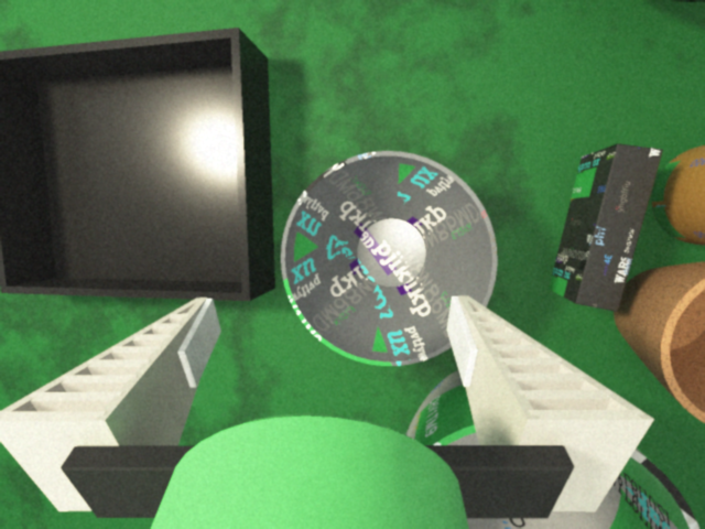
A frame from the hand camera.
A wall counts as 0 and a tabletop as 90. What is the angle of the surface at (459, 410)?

4°

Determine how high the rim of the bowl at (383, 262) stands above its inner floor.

0.06 metres

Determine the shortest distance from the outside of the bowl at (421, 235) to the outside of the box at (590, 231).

0.05 metres

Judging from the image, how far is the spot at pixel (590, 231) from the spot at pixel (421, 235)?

0.11 metres

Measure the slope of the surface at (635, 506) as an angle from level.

83°

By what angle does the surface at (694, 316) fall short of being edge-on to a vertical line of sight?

90°

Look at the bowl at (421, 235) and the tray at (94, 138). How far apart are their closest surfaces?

0.03 metres

